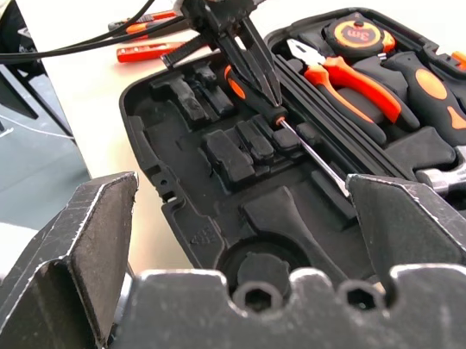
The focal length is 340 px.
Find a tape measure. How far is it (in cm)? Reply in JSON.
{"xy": [355, 39], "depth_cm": 32.9}
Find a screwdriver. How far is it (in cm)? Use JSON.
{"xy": [274, 115], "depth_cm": 27.9}
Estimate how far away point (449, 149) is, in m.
0.248
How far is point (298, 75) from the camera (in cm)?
29.4
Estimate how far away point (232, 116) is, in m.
0.300
